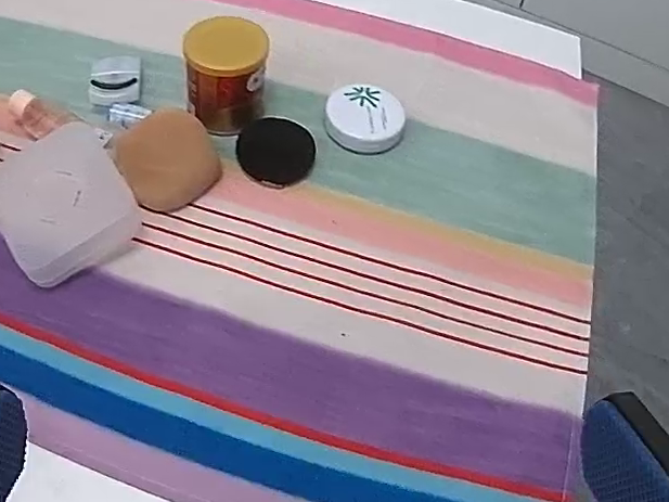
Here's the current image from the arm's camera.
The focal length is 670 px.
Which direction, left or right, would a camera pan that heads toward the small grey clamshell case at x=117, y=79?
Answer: left
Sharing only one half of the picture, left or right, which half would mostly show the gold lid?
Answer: left
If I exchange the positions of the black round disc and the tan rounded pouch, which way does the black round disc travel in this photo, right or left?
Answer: left
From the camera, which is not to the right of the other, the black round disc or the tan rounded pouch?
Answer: the tan rounded pouch
